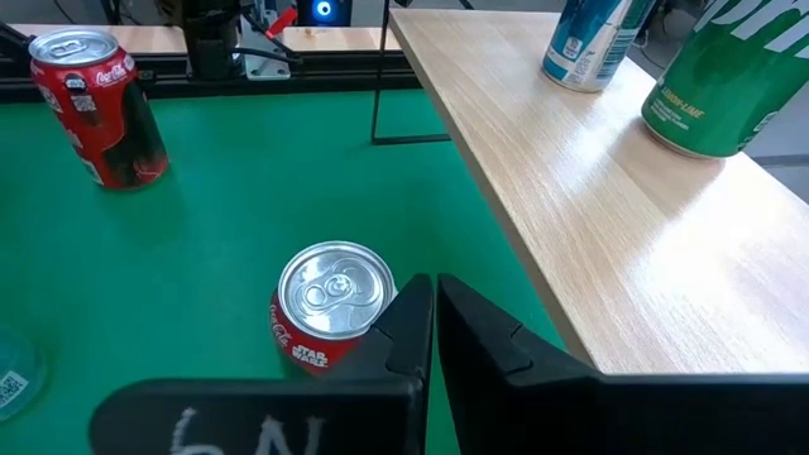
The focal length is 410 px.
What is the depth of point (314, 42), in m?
0.611
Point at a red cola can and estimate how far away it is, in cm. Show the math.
Pixel: (82, 67)
Edge pixels: (64, 127), (138, 83)
Apparent size = √((138 - 64)² + (127 - 83)²) = 86 px
Actual size ≈ 6.5 cm
Depth = focal length · actual size / apparent size = 410 · 6.5 / 86 = 31.0 cm
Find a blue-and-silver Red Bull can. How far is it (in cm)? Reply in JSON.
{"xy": [599, 25], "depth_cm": 26.9}
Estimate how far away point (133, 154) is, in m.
0.347
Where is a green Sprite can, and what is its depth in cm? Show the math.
Pixel: (737, 71)
Edge pixels: (689, 39), (784, 103)
Apparent size = √((784 - 689)² + (103 - 39)²) = 115 px
Actual size ≈ 6.0 cm
Depth = focal length · actual size / apparent size = 410 · 6.0 / 115 = 21.4 cm
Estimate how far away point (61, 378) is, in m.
0.262
